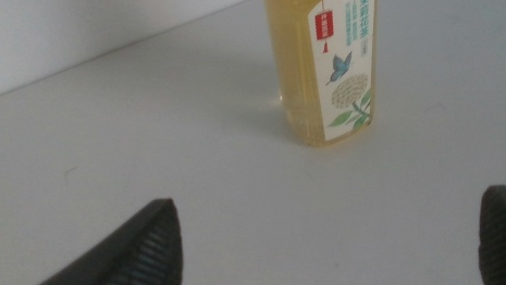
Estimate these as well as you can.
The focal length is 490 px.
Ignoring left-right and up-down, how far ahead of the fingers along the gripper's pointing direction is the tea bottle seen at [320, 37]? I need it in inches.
Something like 6.9in.
